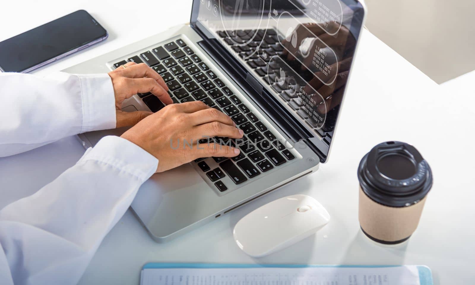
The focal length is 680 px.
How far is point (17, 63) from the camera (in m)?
0.997
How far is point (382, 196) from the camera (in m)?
0.717
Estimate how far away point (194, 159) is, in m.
0.841
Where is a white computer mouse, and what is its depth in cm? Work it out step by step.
Pixel: (279, 225)
Edge pixels: (235, 241), (324, 208)
Span in the image = √((324 - 235)² + (241 - 208)²) = 95 px
Actual span ≈ 11.0 cm
Depth = focal length × actual span / span in the image = 680 × 11.0 / 95 = 78.7 cm
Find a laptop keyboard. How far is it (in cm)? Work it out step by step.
Pixel: (220, 99)
Edge pixels: (155, 49), (266, 170)
Span in the image = √((266 - 155)² + (170 - 49)²) = 164 px
Actual span ≈ 22.5 cm
Depth = focal length × actual span / span in the image = 680 × 22.5 / 164 = 93.3 cm
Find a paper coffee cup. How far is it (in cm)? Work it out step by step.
Pixel: (392, 192)
Edge pixels: (385, 243), (399, 141)
Span in the image = √((399 - 385)² + (243 - 141)²) = 103 px
Actual span ≈ 11.0 cm
Depth = focal length × actual span / span in the image = 680 × 11.0 / 103 = 72.6 cm
